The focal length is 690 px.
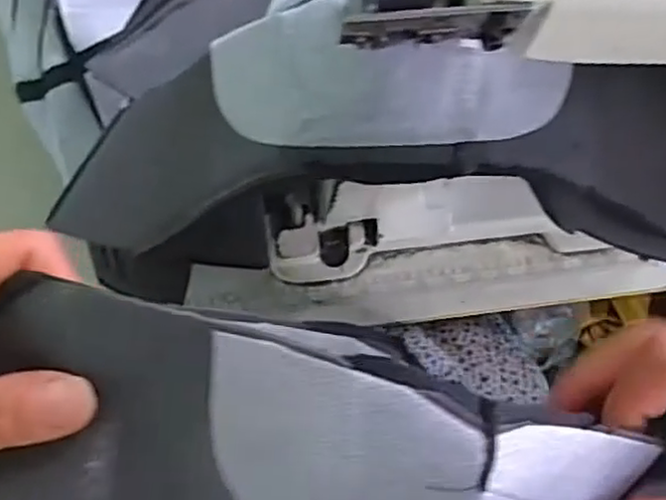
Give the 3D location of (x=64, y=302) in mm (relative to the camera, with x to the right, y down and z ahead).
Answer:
(-79, 15, 209)

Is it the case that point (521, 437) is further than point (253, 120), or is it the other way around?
point (253, 120)

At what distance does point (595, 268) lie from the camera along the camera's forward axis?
60.6cm

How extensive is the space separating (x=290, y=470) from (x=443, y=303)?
41.5cm

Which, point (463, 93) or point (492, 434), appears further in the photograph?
point (463, 93)

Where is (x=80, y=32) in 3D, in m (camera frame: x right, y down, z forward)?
(-0.167, -0.145, 0.470)

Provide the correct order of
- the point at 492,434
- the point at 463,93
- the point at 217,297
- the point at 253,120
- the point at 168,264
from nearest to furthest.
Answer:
1. the point at 492,434
2. the point at 463,93
3. the point at 253,120
4. the point at 168,264
5. the point at 217,297

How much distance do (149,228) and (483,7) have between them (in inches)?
6.53

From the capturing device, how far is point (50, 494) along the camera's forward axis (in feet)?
0.706

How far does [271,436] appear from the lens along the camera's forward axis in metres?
0.203

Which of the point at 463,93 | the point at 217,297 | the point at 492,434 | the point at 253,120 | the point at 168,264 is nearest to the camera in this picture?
the point at 492,434

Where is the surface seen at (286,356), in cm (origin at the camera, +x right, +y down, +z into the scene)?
(-1.3, 3.0, 19.8)

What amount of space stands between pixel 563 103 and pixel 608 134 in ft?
0.077

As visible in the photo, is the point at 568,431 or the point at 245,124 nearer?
the point at 568,431

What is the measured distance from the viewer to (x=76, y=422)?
8.30 inches

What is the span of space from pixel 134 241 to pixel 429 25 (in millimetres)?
160

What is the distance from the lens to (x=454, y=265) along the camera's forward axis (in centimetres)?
60.6

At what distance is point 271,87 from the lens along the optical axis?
0.887ft

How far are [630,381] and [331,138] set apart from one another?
13.6cm

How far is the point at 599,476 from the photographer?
226 mm

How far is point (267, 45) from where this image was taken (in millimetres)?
273

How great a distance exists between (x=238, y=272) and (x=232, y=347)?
1.294 ft

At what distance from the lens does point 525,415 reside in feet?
0.661
